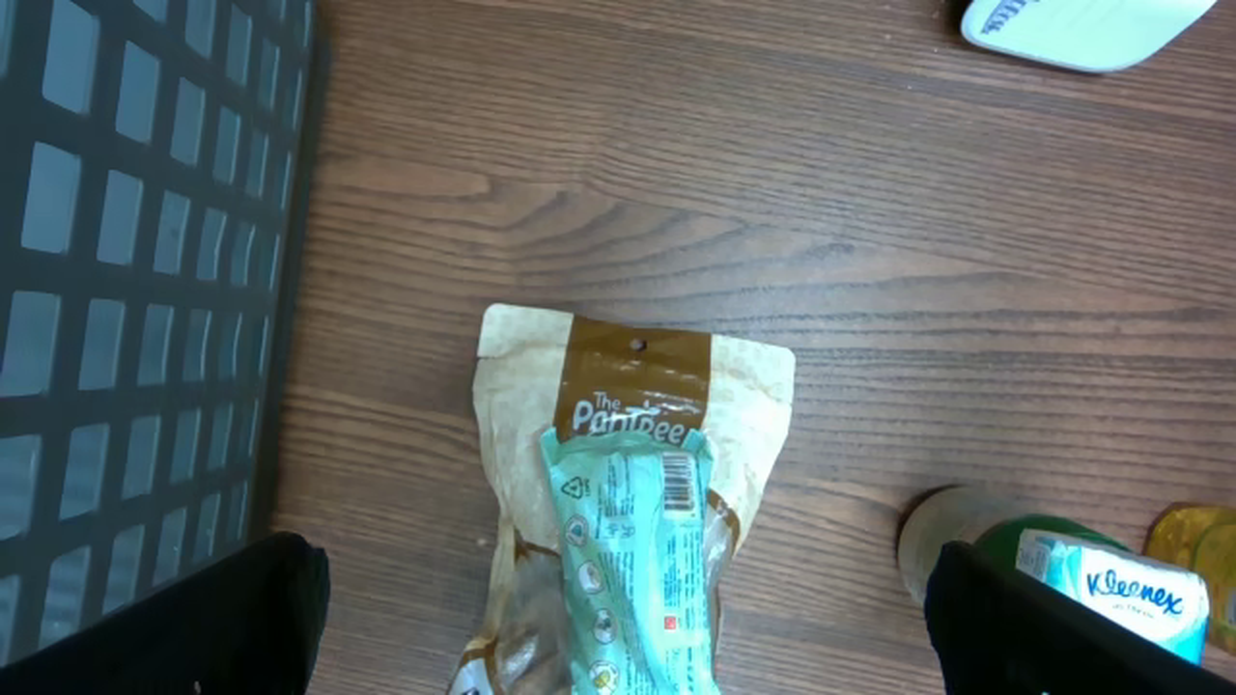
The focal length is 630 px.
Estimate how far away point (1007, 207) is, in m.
0.312
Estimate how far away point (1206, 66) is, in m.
0.312
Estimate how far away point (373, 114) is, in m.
0.319
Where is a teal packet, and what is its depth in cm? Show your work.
Location: (628, 481)
Edges: (562, 564), (703, 559)
Apparent size = √((703 − 562)² + (564 − 559)²) = 141 px
Real size ≈ 6.0 cm
Depth = focal length × real size / apparent size = 630 × 6.0 / 141 = 26.8 cm
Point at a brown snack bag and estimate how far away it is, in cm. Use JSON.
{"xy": [586, 377], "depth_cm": 29.2}
